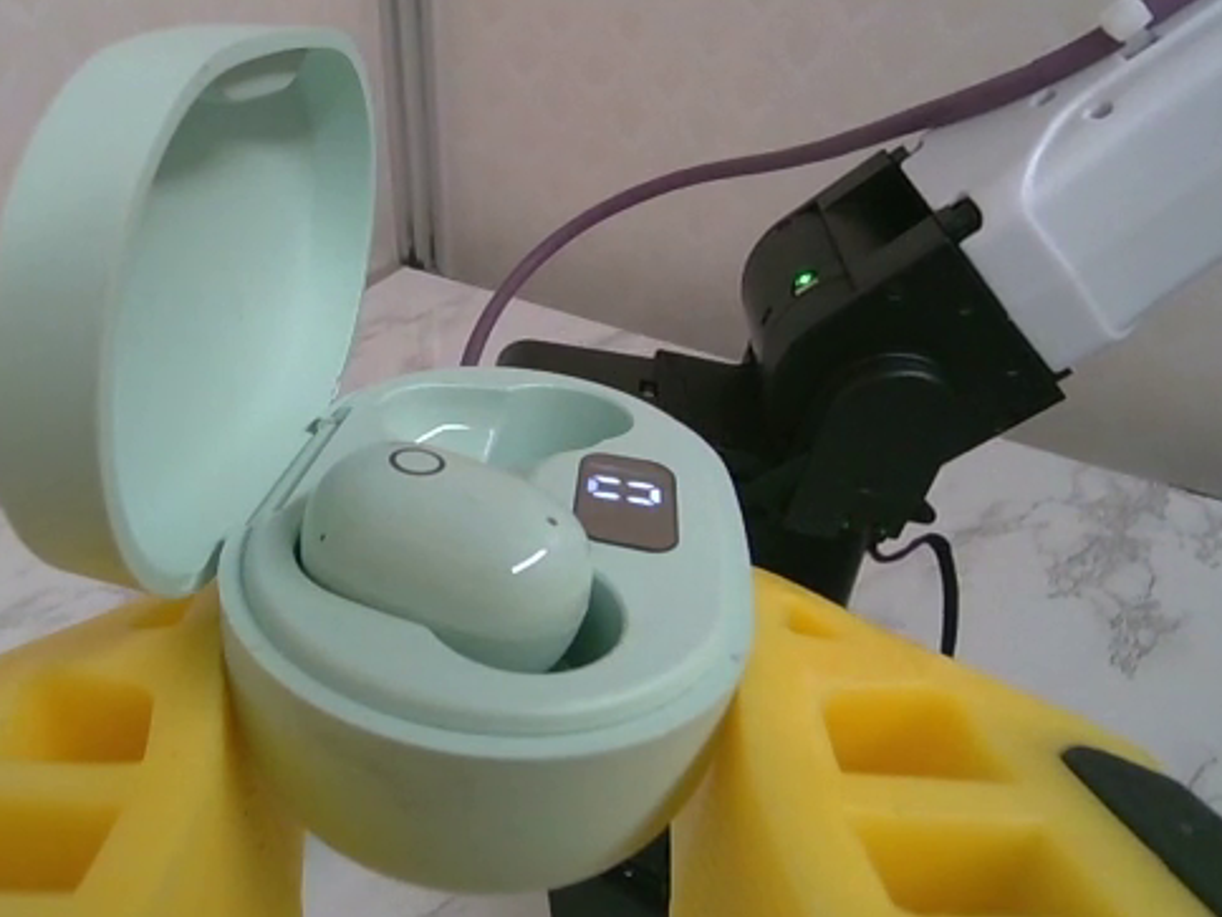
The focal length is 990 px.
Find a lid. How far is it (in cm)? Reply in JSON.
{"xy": [183, 334], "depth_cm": 8.4}
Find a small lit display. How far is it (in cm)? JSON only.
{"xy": [627, 506], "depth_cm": 8.1}
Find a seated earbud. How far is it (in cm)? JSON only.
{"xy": [445, 562], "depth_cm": 6.5}
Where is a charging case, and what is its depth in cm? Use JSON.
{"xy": [483, 723], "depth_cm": 5.7}
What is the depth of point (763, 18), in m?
0.71
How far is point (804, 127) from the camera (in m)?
0.72
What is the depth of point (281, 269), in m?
0.10
